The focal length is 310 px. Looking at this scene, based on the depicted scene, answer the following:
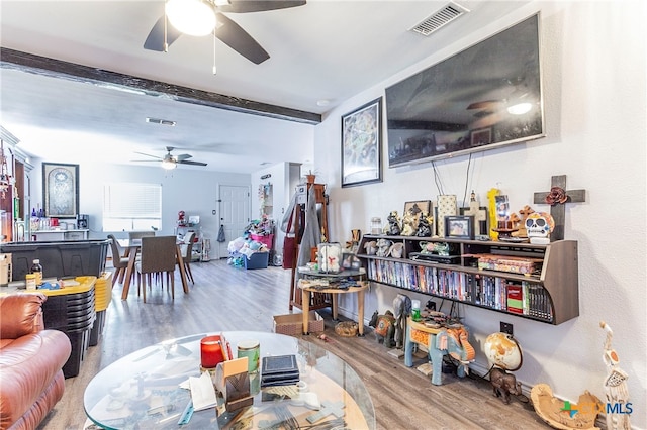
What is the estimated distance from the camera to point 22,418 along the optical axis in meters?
1.46

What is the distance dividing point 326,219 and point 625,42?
2.99m

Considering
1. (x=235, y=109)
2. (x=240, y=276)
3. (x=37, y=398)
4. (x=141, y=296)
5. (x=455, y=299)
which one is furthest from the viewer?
(x=240, y=276)

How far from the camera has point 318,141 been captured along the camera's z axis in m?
4.30

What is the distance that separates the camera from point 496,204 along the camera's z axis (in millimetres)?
2211

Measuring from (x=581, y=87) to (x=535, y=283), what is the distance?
3.84 feet

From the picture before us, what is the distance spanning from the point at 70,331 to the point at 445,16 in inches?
140

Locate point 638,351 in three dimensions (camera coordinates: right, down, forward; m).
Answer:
(1.64, 0.71, 1.63)

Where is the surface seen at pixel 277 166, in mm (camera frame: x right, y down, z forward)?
(-1157, -1233, 7895)

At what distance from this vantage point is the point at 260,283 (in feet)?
18.4

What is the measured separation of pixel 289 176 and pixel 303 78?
4.55 meters

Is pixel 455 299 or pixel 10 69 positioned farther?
pixel 10 69

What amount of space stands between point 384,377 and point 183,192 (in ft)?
25.0

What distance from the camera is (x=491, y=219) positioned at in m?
2.23

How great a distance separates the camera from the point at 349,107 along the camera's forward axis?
367 centimetres

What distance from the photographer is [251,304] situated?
13.9 feet

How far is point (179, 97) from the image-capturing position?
3.25m

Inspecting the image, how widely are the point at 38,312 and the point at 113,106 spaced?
2.80 meters

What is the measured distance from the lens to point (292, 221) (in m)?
3.96

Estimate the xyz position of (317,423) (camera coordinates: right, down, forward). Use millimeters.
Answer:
(-23, 853, 1282)

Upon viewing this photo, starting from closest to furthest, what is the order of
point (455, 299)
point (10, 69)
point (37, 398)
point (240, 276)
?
point (37, 398) → point (455, 299) → point (10, 69) → point (240, 276)

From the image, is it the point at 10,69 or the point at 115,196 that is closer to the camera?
the point at 10,69

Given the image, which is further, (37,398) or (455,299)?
(455,299)
